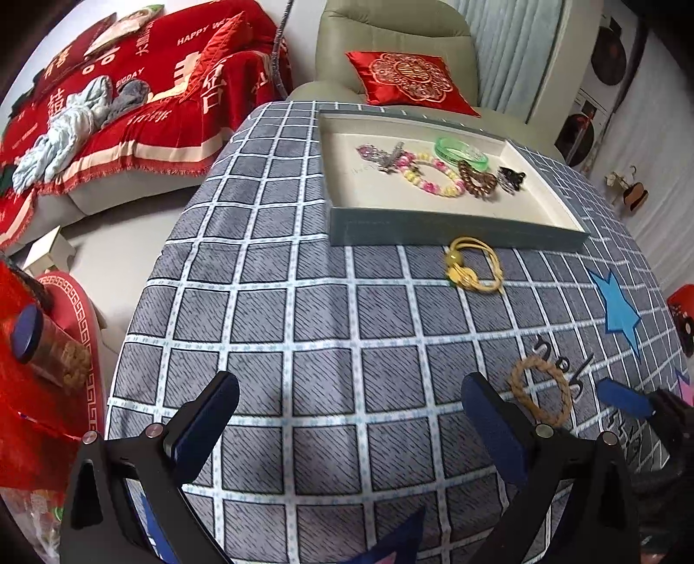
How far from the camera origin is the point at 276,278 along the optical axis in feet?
0.568

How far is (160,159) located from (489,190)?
98.5 centimetres

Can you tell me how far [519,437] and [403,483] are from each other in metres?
0.075

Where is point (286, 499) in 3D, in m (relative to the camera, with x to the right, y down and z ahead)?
(-0.032, 0.101, 0.103)

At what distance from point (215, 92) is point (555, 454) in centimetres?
93.4

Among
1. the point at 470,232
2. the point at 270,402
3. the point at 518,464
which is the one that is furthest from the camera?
the point at 470,232

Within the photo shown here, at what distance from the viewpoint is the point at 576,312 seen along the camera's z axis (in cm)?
18.3

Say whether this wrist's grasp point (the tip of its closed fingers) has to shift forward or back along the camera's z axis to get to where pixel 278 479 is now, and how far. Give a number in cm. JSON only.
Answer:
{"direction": "back", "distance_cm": 2.2}

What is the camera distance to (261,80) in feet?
1.877

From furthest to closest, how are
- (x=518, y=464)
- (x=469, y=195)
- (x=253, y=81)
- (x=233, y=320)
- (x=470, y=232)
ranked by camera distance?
(x=253, y=81) → (x=469, y=195) → (x=470, y=232) → (x=233, y=320) → (x=518, y=464)

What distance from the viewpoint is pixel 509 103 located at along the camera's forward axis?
83.9 cm

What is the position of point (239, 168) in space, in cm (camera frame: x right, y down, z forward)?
(-11.3, -13.1, 23.5)

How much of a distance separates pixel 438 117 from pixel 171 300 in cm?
83.6

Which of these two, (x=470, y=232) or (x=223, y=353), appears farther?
(x=470, y=232)

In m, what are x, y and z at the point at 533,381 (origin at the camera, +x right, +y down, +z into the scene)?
(0.125, 0.058, 0.145)

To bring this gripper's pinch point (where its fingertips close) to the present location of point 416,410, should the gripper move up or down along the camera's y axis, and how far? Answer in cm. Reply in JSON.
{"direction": "down", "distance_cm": 2.7}

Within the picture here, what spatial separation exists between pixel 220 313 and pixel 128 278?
39.33 inches

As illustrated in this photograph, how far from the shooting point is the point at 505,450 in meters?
0.065

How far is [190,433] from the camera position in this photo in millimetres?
65

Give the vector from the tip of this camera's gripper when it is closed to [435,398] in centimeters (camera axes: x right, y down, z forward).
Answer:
(4.8, 2.2, 0.6)

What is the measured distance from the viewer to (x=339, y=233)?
179 millimetres

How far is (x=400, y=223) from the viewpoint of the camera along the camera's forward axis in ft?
0.578

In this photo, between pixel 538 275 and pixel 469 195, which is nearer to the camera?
pixel 538 275

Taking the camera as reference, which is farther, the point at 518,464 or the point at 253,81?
the point at 253,81

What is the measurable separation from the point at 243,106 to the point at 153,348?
80.5cm

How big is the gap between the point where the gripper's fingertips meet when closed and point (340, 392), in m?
0.018

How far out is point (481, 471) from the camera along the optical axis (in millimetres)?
113
